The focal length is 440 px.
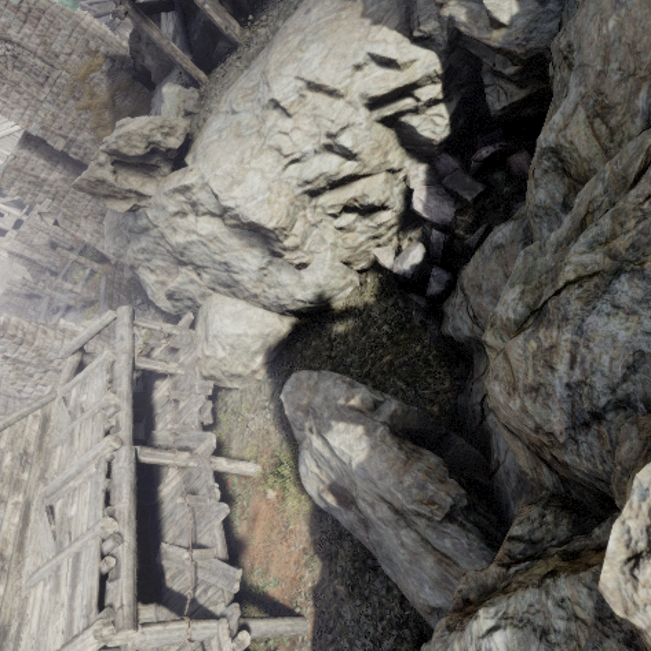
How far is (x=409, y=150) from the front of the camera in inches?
484

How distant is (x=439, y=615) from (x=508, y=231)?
7.37 meters

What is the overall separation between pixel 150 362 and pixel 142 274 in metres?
4.46

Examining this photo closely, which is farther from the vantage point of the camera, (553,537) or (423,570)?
(423,570)

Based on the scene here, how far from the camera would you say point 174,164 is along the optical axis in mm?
14612

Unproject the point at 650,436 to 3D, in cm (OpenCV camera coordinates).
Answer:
(214, 73, 275)

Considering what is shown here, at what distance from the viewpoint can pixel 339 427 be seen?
9.18 m

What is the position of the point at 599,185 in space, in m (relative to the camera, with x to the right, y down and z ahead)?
(2.71, -1.39, 4.10)

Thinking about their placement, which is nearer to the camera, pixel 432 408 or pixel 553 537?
pixel 553 537

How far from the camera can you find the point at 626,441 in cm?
291

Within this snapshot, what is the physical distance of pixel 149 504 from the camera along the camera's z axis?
1401cm

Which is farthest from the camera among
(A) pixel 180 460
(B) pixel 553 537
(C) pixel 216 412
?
(C) pixel 216 412

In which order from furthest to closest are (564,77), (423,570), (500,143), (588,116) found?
(500,143), (423,570), (564,77), (588,116)

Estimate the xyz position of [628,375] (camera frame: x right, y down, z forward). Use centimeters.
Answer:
(231, 38, 318)

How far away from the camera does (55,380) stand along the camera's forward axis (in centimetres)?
2237

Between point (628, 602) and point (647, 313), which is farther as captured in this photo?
point (647, 313)

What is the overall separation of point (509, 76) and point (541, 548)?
9491 mm

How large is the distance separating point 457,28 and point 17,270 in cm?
5971

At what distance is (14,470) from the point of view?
42.1 feet

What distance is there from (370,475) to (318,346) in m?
7.04

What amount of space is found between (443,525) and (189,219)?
11860 millimetres

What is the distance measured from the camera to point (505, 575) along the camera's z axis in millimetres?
3869

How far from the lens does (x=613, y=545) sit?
209 cm
